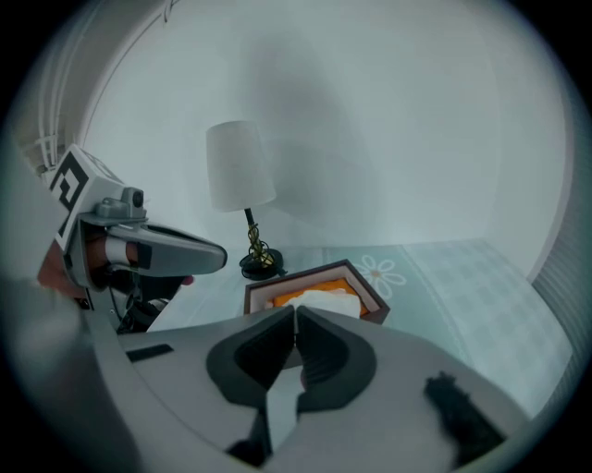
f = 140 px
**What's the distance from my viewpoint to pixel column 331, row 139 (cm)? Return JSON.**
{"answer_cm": 33.1}

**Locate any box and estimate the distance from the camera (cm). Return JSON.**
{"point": [365, 294], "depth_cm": 20.0}

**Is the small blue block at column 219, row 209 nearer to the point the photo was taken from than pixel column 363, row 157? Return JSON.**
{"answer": null}

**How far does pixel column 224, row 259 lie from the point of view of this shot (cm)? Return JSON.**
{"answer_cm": 13.0}

